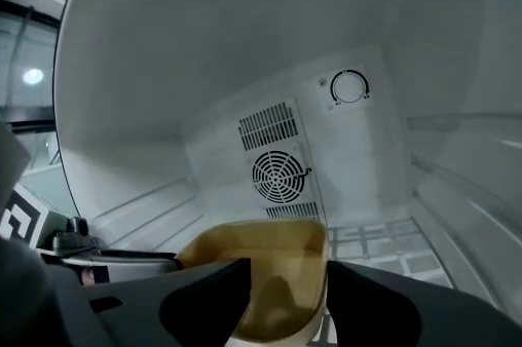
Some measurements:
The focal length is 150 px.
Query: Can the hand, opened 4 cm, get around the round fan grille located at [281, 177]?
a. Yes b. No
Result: b
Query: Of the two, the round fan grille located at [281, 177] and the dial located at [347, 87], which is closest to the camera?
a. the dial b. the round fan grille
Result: a
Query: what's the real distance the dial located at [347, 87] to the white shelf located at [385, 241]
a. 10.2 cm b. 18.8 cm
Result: b
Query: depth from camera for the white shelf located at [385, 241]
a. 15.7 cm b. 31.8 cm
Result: a
